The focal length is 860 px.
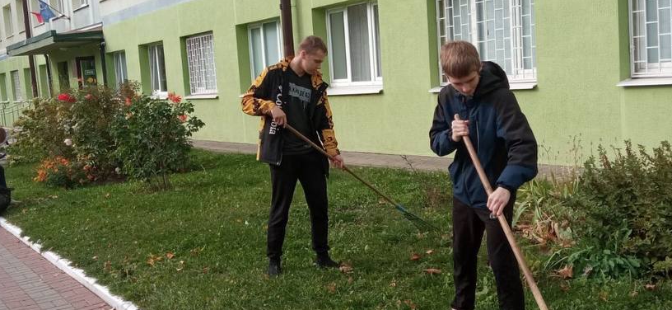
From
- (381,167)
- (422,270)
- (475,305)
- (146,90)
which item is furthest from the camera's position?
(146,90)

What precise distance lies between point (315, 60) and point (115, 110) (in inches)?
340

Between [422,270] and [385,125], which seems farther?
[385,125]

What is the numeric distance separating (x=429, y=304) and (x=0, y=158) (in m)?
16.9

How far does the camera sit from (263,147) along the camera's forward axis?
6.25 metres

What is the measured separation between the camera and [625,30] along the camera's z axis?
9633 millimetres

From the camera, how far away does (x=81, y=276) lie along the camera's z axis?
7.25 m

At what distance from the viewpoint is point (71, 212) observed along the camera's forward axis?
10.5 meters

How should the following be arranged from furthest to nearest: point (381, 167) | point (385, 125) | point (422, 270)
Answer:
point (385, 125) > point (381, 167) > point (422, 270)

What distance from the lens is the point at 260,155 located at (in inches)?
247

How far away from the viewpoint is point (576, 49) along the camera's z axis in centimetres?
1016

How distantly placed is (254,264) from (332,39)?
8.81 meters

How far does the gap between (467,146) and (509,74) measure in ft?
24.7

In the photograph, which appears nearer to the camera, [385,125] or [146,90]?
[385,125]

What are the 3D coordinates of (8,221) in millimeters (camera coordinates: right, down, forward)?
(-4094, 829, 10669)

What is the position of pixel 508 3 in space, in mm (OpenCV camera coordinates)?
(2244, -1965, 11272)

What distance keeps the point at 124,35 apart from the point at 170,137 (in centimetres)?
1191

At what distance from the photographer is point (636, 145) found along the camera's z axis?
9623 mm

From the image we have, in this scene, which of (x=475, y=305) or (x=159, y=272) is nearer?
(x=475, y=305)

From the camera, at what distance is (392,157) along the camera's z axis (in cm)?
1320

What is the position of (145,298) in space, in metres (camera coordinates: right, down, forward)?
(-1.38, 1.04, 6.18)

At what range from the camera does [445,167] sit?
36.8 ft

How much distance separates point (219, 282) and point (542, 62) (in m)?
5.87
